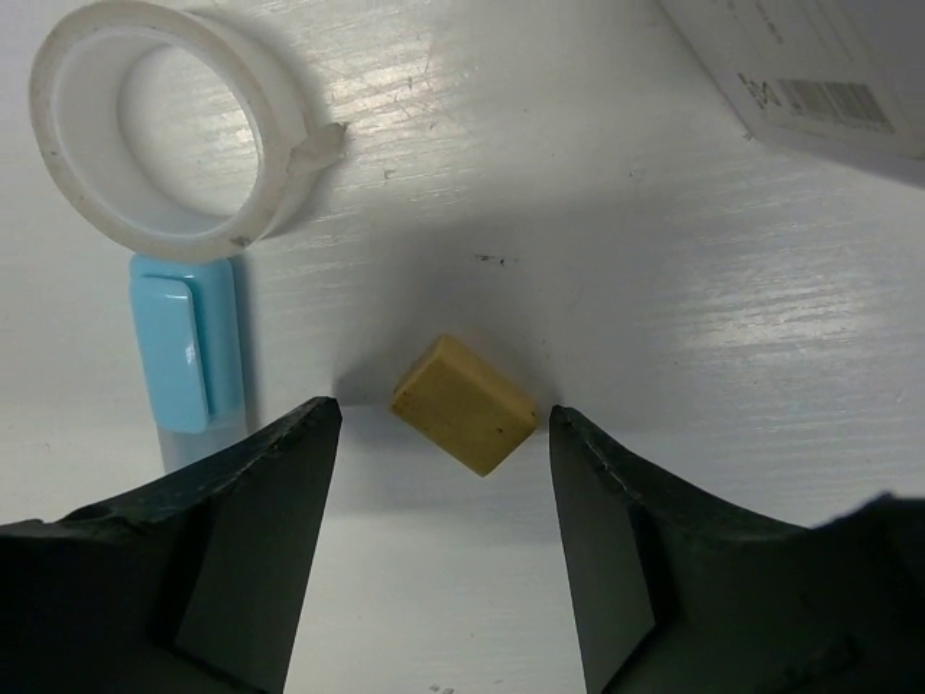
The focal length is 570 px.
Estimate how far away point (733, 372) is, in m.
0.144
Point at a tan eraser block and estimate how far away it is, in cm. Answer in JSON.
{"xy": [454, 398], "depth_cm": 13.9}
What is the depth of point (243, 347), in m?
0.151
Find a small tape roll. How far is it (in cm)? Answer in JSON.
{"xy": [84, 58], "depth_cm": 11.0}
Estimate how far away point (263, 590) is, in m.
0.098
